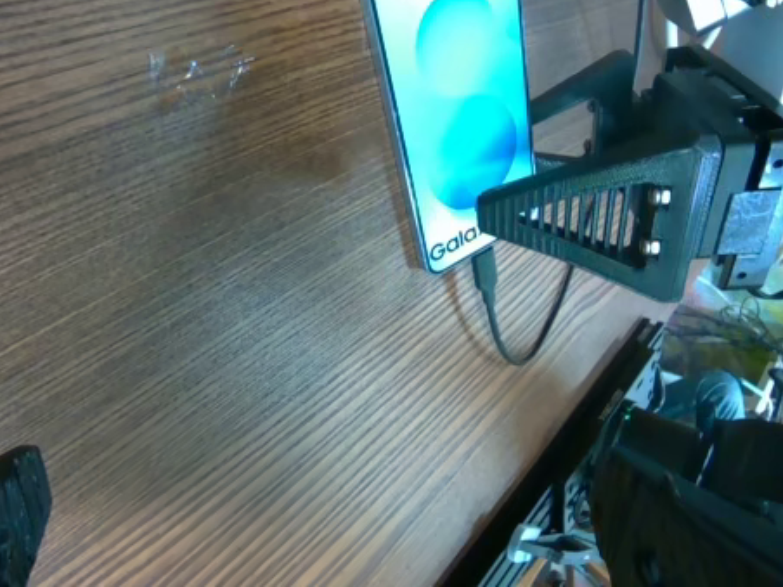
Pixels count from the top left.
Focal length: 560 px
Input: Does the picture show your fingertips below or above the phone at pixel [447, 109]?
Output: Below.
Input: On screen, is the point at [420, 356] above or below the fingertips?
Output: Above.
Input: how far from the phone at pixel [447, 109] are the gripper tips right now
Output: 18 centimeters.
